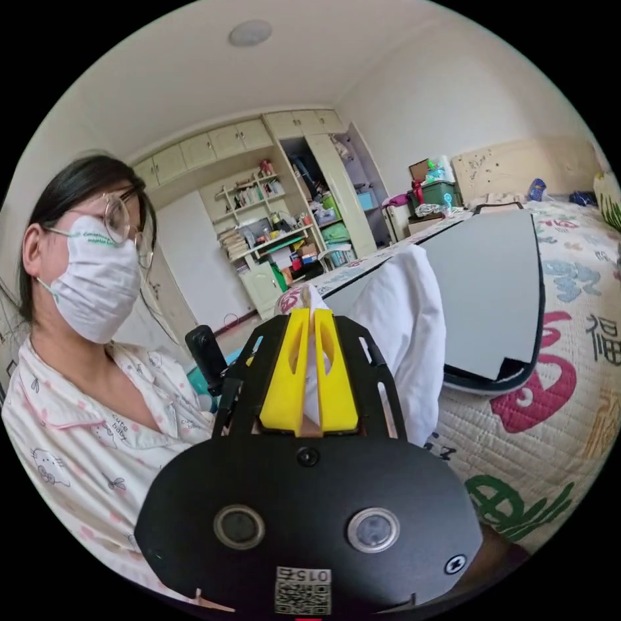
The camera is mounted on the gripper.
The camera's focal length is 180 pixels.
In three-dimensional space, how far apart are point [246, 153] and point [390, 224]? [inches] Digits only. 125.6
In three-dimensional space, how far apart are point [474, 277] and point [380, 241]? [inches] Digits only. 167.2
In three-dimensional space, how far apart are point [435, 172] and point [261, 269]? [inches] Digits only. 136.2
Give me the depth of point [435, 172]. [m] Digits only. 2.085
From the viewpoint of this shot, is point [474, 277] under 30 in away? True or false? true
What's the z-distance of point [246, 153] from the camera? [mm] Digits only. 2778
